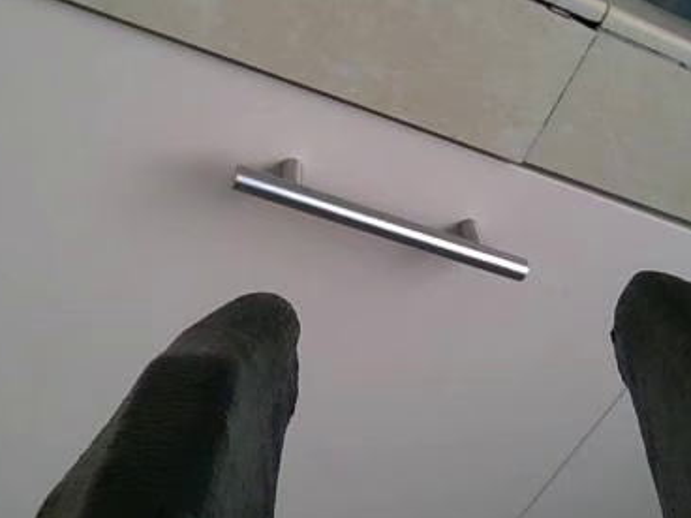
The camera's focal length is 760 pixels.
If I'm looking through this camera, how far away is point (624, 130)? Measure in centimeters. 33.1 centimeters
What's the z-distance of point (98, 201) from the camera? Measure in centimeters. 34.6 centimeters
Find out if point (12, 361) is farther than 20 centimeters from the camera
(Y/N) Y
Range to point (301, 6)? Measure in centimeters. 28.8 centimeters
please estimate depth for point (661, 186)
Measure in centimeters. 35.1 centimeters
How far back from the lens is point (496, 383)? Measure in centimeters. 43.1 centimeters
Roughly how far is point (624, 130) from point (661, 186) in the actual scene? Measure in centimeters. 4.0 centimeters
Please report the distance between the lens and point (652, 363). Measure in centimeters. 9.1 centimeters
